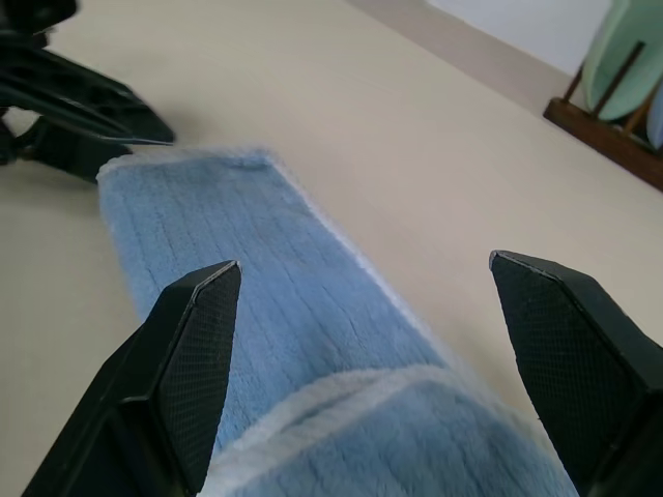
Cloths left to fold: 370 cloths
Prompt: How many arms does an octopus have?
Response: An octopus has eight arms.

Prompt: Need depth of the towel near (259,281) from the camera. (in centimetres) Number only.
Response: 18.9

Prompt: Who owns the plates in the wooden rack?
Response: The photo can't tell me that.

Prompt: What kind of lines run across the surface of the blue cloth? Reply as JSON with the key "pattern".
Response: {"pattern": "thin parallel ribbed lines"}

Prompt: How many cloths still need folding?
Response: There are 370 cloths left to fold.

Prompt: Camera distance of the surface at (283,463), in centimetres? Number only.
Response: 13.6

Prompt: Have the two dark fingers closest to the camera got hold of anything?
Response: No, they are spread apart and don't seem to be gripping anything.

